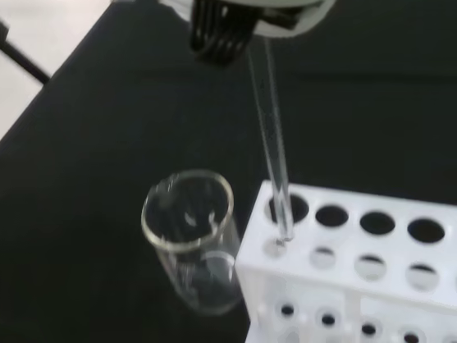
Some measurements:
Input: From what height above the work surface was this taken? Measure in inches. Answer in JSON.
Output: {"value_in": 14.5}
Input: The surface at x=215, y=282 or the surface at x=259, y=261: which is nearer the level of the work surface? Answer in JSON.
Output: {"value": "surface at x=215, y=282"}
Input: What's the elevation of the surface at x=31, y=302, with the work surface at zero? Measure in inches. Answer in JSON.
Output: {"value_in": 0.0}
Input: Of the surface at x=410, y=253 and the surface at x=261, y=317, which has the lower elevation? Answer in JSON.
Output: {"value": "surface at x=261, y=317"}
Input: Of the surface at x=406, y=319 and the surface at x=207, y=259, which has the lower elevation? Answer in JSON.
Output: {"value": "surface at x=406, y=319"}
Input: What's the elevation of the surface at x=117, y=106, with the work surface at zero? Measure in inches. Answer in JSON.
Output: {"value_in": 0.0}
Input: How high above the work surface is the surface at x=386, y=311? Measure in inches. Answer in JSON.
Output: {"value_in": 0.8}
